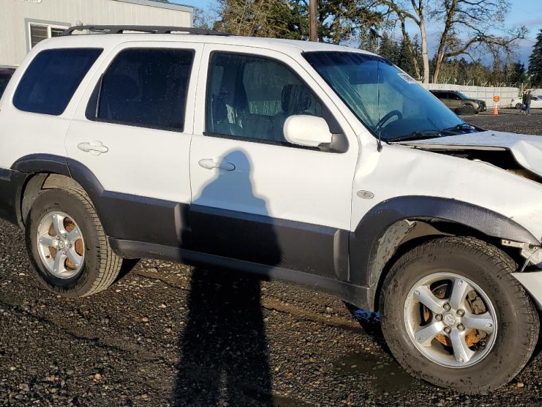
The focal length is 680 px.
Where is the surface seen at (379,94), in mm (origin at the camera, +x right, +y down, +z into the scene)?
(700, -706, 4332)

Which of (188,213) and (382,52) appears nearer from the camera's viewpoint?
(188,213)

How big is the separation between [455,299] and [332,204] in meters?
0.89

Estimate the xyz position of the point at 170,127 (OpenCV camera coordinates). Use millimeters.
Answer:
(-661, -506, 4569)

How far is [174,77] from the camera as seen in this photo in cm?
464

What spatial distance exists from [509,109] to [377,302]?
5410cm

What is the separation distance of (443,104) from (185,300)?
8.05 ft

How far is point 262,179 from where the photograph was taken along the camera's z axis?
412 centimetres

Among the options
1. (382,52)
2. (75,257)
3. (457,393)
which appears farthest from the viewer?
(382,52)

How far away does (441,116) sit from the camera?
4.68 metres

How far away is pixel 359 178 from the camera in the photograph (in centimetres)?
379

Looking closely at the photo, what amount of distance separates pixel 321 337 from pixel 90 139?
2.13 m

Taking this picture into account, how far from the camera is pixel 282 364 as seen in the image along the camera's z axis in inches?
157

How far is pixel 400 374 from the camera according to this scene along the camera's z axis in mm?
3839

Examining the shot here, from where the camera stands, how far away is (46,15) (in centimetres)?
1927

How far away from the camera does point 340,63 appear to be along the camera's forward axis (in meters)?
4.41

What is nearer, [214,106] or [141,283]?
[214,106]

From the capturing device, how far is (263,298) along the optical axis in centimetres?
515

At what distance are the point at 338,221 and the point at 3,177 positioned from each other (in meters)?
2.93

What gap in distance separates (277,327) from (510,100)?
5997 centimetres

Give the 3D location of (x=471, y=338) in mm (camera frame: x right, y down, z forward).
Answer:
(1078, 723, 3571)

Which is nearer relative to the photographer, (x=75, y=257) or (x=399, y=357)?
(x=399, y=357)

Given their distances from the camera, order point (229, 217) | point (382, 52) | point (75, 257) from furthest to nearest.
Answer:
1. point (382, 52)
2. point (75, 257)
3. point (229, 217)
